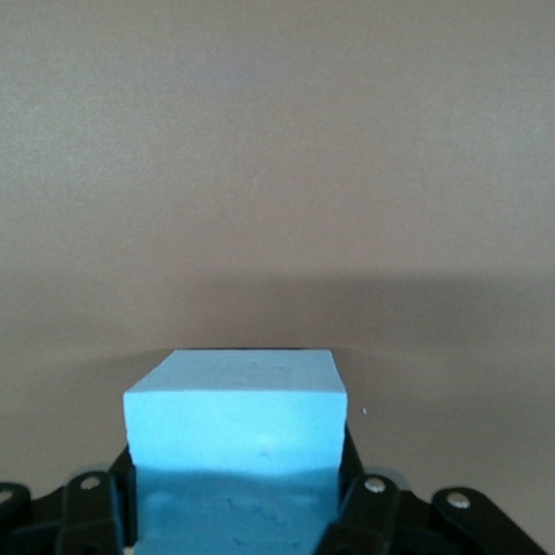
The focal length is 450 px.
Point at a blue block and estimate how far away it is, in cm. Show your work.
Position in the image: (235, 433)
Edges: (131, 452), (341, 452)
Size in the image = 341 - 131 = 210 px
Physical size ≈ 5.8 cm
Depth = focal length · physical size / size in the image = 450 · 5.8 / 210 = 12.4 cm
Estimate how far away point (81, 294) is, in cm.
18.0
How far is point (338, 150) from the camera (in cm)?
17.8
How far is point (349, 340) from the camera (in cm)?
18.9
